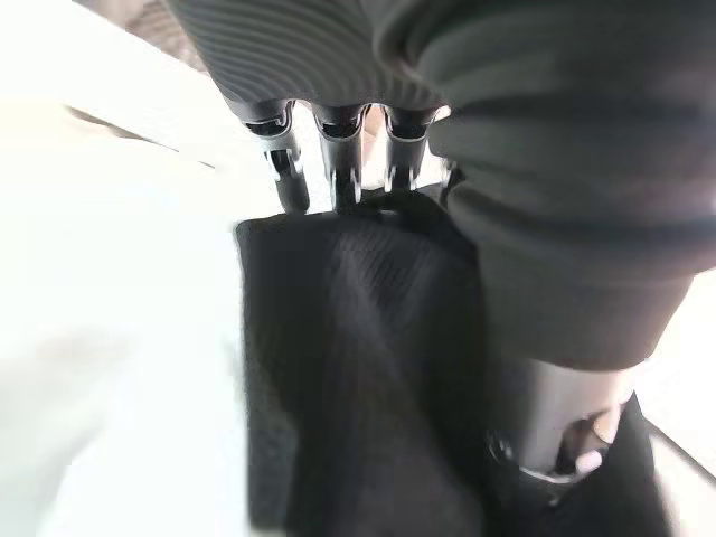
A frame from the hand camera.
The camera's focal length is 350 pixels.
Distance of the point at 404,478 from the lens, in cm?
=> approximately 7.4 centimeters
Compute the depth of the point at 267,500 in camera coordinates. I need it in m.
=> approximately 0.075 meters
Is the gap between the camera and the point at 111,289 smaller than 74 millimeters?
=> nope
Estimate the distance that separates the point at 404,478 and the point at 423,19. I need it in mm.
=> approximately 83 millimeters
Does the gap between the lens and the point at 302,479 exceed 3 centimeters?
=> yep
